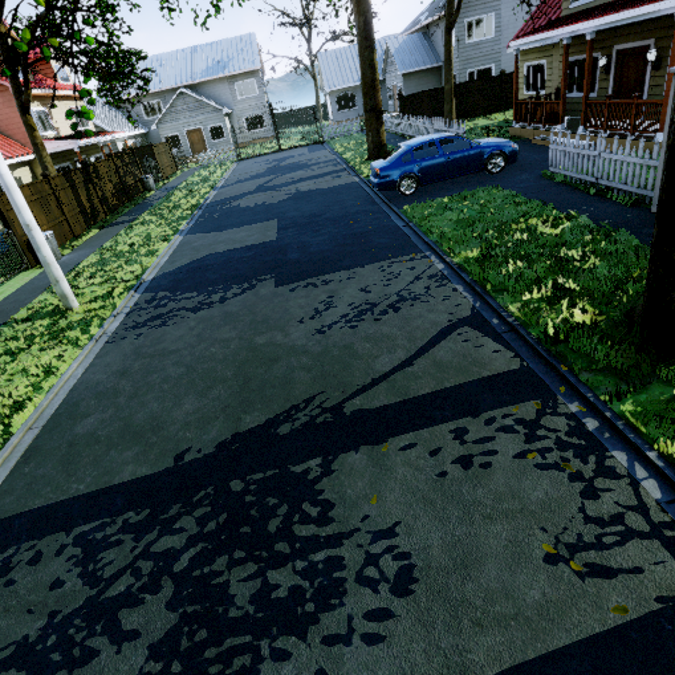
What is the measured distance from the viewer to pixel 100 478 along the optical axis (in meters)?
4.82

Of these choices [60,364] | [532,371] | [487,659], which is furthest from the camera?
[60,364]

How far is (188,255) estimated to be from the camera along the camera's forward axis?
11994mm

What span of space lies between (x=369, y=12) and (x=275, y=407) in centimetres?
1797

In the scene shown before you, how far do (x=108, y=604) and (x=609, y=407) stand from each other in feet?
16.2

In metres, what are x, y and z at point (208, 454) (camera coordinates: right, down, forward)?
(-1.48, 1.32, 4.85)

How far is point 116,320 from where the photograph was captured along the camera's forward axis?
347 inches

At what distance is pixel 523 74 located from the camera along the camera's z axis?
21.0 meters

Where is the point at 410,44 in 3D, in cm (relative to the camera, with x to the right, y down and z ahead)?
(575, -2338, 3282)

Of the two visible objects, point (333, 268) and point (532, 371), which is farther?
point (333, 268)

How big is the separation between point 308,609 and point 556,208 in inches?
358

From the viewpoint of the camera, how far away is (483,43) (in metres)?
28.5

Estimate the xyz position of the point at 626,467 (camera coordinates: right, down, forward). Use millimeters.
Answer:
(2514, 1120, 3922)

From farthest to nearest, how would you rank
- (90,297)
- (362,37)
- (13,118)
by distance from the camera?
(13,118), (362,37), (90,297)

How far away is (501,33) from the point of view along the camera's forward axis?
28.4m

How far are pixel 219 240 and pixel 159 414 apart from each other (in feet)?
27.1

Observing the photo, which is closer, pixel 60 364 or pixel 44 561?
pixel 44 561

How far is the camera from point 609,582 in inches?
124

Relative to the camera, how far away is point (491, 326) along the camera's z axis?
20.3 ft

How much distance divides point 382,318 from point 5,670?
561 cm

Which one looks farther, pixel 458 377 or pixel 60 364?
pixel 60 364

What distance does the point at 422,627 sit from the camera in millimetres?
3074

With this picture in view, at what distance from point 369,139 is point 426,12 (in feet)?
81.9
